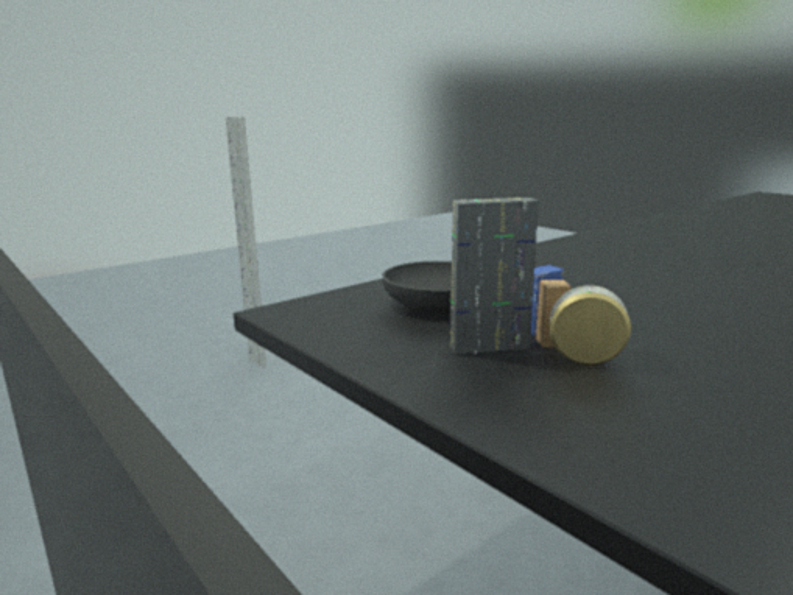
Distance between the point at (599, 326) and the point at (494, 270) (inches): 5.1
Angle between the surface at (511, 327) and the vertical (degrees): 0
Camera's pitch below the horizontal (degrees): 17
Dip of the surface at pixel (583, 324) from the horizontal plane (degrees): 90
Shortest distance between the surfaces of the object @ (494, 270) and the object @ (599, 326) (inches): 0.9
